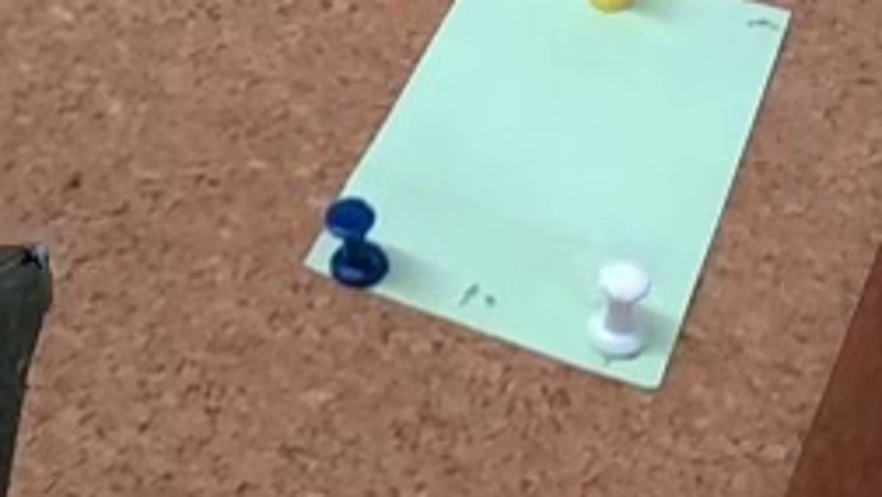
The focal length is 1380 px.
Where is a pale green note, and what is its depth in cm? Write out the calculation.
Position in the image: (561, 141)
Endpoints: (397, 103), (726, 202)
Size in pixels = √((726 - 397)² + (202 - 103)²) = 344 px
True size ≈ 5.0 cm
Distance from the camera = focal length × true size / size in pixels = 1380 × 5.0 / 344 = 20.1 cm
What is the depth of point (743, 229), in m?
0.193
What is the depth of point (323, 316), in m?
0.183
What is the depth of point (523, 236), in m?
0.192
